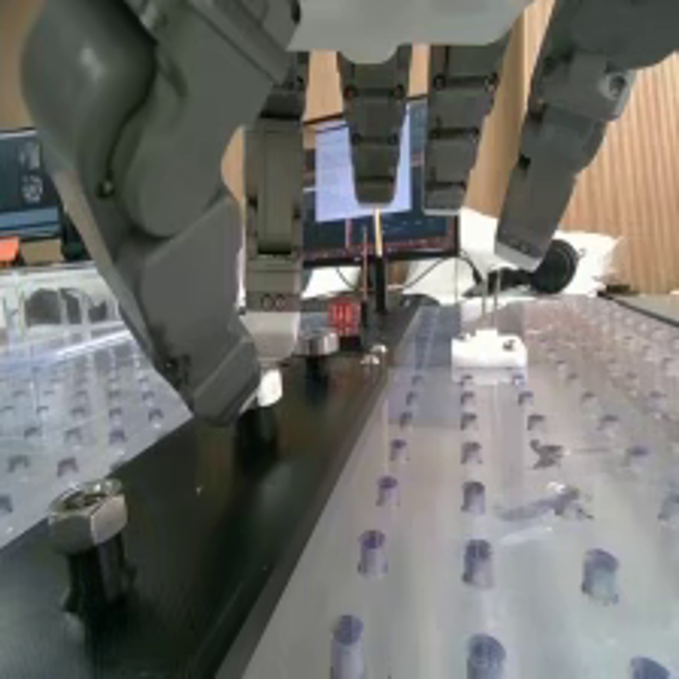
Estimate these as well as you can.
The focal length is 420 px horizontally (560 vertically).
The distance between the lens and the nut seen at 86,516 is 0.076 m.
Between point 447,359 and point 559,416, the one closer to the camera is point 559,416.
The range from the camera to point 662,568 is 0.086 m.
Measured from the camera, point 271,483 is 0.116 m away.
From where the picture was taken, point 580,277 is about 1.049 m away.
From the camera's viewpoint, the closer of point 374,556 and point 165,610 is point 165,610.
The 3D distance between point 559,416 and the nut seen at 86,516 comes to 0.153 m.
